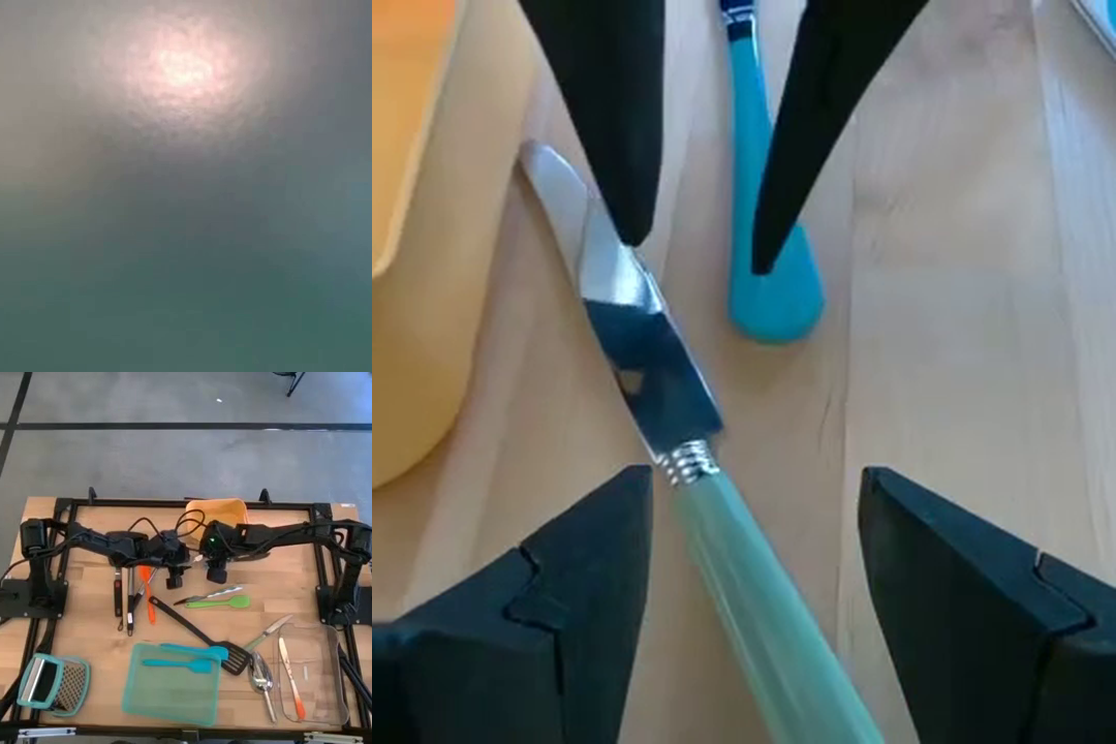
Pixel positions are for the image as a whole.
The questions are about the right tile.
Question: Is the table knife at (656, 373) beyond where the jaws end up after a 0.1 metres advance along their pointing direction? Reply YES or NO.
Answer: NO

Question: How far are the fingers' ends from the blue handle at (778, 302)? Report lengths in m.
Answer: 0.061 metres

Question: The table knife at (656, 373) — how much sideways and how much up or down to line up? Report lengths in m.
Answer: left by 0.019 metres / up by 0.003 metres

